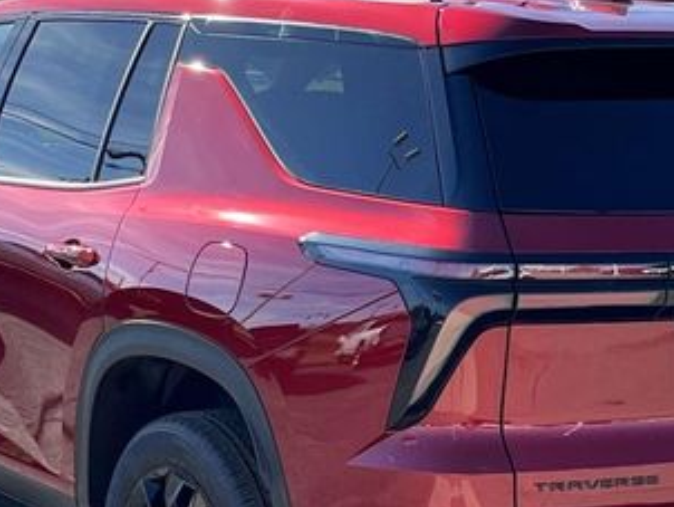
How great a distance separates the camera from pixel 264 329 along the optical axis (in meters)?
3.30

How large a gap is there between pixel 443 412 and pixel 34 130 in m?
1.93

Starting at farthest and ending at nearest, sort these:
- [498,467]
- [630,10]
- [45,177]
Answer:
1. [45,177]
2. [630,10]
3. [498,467]

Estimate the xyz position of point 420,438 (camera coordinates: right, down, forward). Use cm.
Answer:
(17, 37, 300)

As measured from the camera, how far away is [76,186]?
412 cm

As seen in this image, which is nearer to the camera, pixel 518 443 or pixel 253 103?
pixel 518 443

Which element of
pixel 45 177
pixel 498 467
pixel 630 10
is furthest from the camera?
pixel 45 177

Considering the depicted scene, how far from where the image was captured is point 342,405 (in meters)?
3.11

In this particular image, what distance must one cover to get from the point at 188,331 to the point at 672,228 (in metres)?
1.14

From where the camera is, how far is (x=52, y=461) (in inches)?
164

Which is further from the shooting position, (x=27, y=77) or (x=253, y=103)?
(x=27, y=77)

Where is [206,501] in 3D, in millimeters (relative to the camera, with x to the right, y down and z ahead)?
(-304, 576, 3517)

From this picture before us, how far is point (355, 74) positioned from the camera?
345 centimetres

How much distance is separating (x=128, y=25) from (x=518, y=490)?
1.93 metres

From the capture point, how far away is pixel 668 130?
328 centimetres

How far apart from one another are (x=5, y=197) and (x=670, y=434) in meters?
2.15

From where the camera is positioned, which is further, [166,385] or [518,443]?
[166,385]

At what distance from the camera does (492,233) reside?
2.99 meters

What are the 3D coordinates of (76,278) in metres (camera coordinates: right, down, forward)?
(-0.67, 0.06, 3.96)

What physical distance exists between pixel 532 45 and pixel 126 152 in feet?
4.14

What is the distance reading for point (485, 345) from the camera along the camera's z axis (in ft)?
9.73

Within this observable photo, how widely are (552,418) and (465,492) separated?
230 mm

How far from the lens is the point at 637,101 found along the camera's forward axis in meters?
3.29
